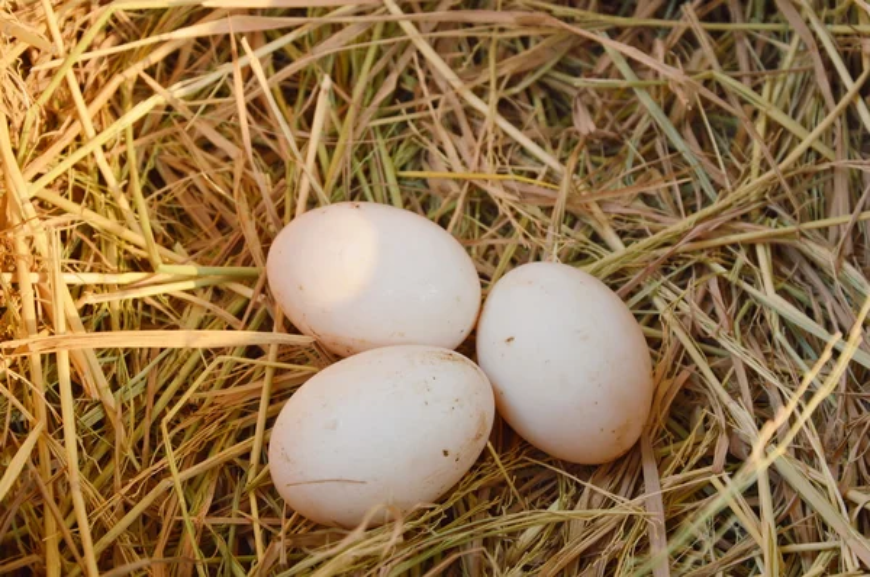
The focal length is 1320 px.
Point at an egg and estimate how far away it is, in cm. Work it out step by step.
Location: (379, 432)
Edge pixels: (274, 482), (489, 383)
Size in pixels = √((489 − 274)² + (482 − 383)²) = 237 px
Actual size ≈ 6.1 cm
Depth = focal length × actual size / size in pixels = 1320 × 6.1 / 237 = 34.0 cm
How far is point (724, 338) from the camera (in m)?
0.378
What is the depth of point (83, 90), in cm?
41.3
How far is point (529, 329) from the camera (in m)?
0.355
